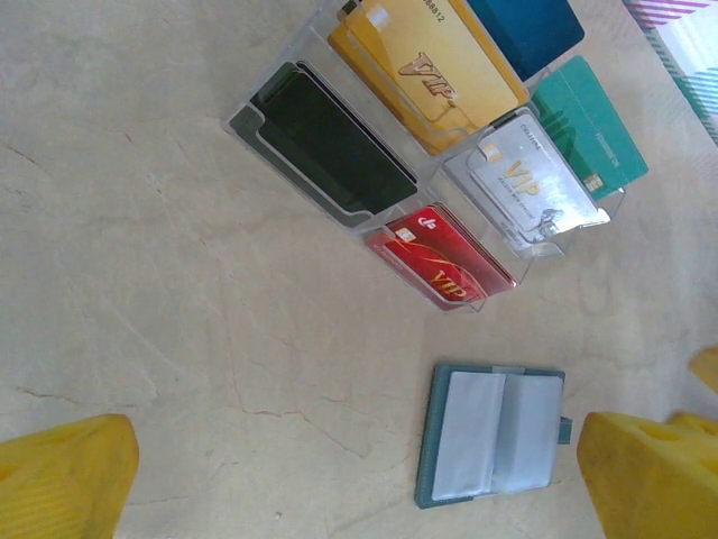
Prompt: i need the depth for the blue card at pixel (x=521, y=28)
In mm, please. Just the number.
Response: 201

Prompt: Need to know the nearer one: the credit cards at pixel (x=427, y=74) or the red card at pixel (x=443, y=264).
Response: credit cards

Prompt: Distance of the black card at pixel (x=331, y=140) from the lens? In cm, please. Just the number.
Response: 22.2

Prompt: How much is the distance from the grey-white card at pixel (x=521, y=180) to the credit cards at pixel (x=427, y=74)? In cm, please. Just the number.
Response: 8.3

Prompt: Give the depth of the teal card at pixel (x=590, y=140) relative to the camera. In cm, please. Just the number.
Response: 24.4

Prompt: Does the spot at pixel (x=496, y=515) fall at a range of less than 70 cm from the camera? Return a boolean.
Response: True

